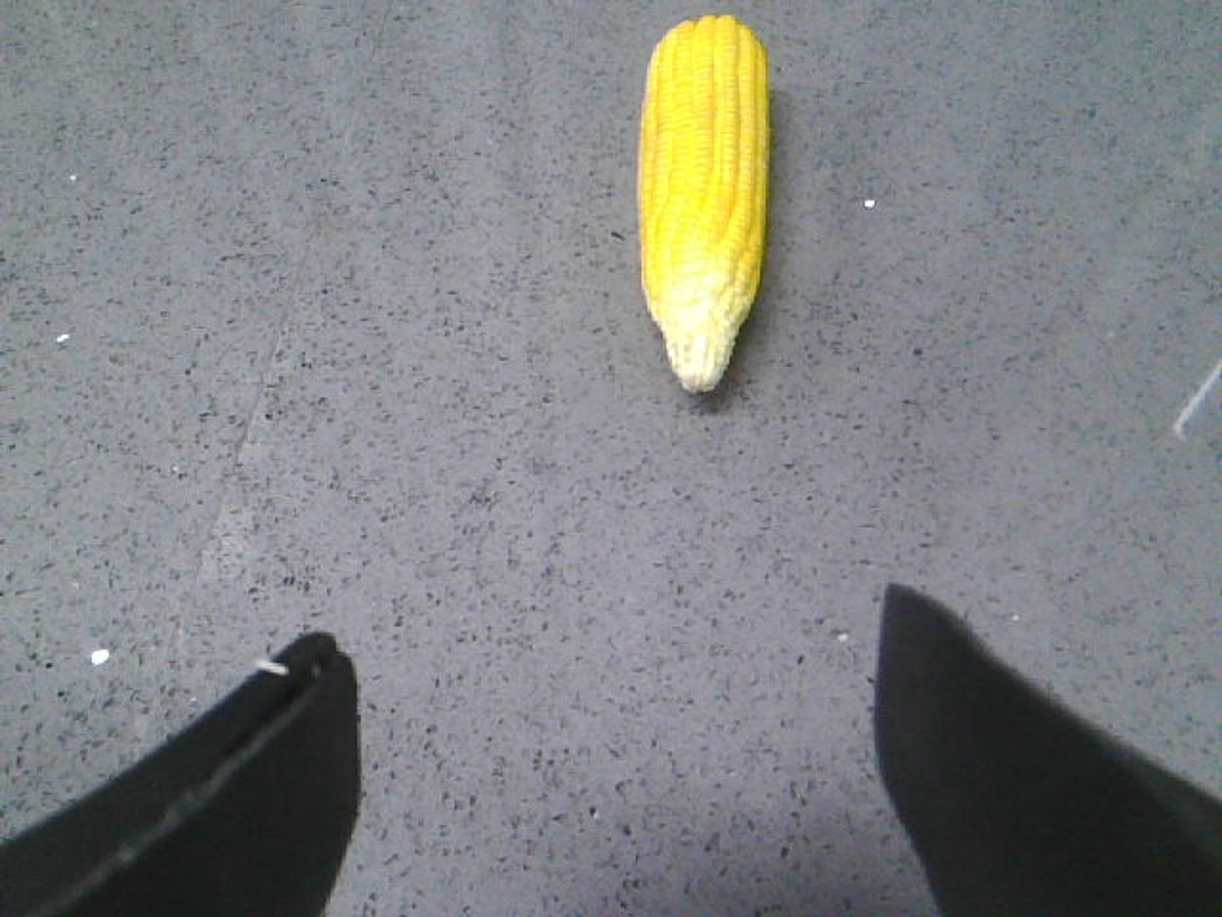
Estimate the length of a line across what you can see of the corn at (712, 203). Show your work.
True size ~ 4.5 cm
Opposite edges: (641, 200), (765, 206)
Apparent size = sqrt((765 - 641)**2 + (206 - 200)**2) = 124 px
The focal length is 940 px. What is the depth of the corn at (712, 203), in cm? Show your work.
Distance from the camera = focal length * true size / apparent size = 940 * 4.5 / 124 = 34.1 cm
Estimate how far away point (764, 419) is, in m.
0.329
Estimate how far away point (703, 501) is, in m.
0.310
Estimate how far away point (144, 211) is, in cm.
38.6
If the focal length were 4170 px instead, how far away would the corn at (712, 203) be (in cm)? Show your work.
Distance from the camera = focal length * true size / apparent size = 4170 * 4.5 / 124 = 151.3 cm
